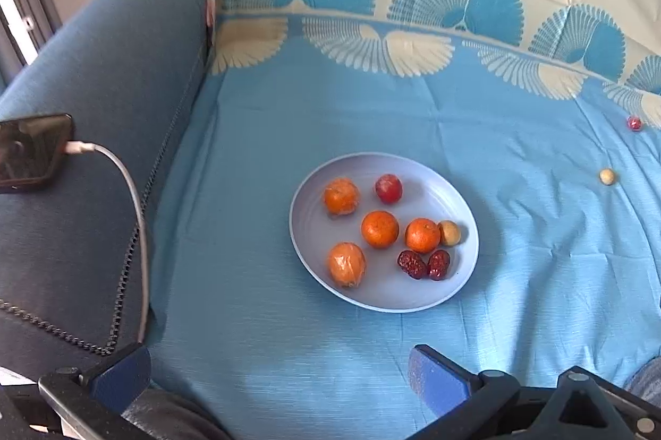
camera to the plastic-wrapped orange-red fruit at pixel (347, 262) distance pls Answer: Its depth is about 352 millimetres.
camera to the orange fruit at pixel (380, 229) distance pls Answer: 375 millimetres, roughly.
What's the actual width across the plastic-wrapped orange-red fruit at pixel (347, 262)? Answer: I'd estimate 36 millimetres.
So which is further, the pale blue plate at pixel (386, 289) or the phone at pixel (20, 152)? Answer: The pale blue plate is deeper.
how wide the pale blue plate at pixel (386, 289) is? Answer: My estimate is 195 millimetres.
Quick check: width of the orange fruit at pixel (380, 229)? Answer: It's about 38 millimetres across.
